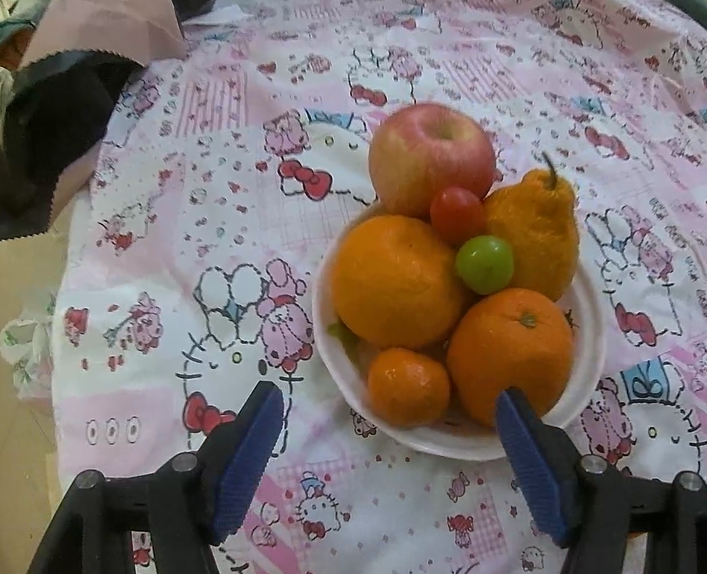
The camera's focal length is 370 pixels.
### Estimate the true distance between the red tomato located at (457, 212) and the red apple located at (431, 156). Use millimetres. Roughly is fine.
38

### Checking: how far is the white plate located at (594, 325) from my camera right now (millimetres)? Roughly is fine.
211

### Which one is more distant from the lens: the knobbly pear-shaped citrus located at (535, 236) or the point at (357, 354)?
point at (357, 354)

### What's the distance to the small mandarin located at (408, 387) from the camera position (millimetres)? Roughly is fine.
173

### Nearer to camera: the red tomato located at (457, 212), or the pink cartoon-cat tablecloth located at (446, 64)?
red tomato

